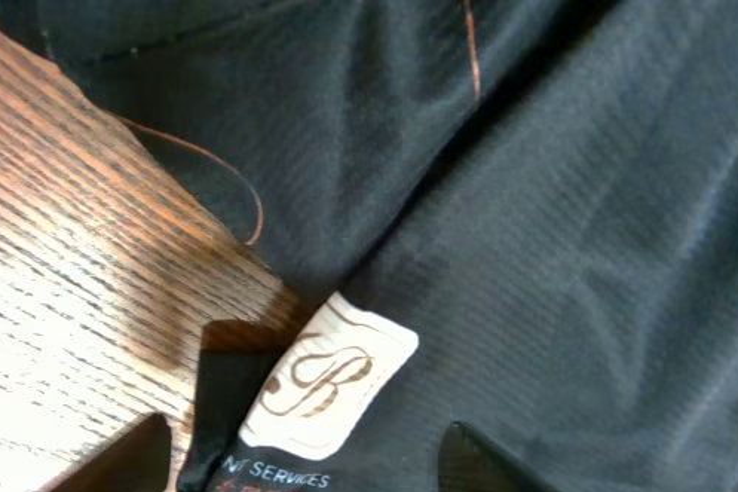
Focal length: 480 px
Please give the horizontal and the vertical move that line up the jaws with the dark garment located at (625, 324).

7.9 cm to the right, 0.8 cm up.

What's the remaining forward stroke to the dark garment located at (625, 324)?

3.0 cm.

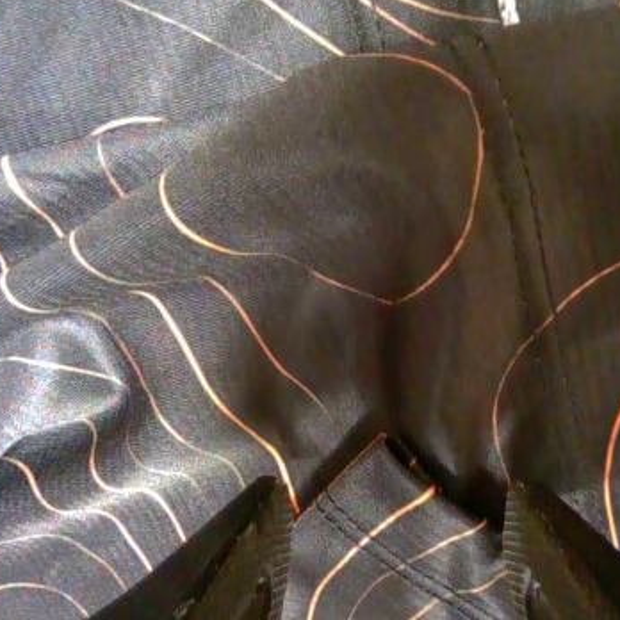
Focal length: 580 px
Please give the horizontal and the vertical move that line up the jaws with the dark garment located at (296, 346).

1.7 cm to the left, 2.1 cm up.

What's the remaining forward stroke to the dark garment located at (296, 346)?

1.6 cm.

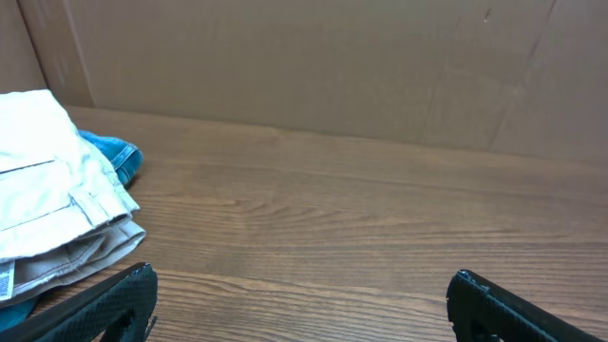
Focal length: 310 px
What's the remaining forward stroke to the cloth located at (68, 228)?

12.6 cm.

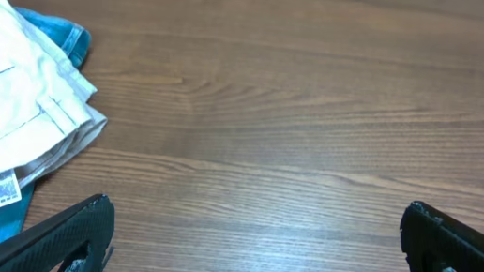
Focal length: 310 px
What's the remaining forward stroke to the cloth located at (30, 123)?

18.7 cm.

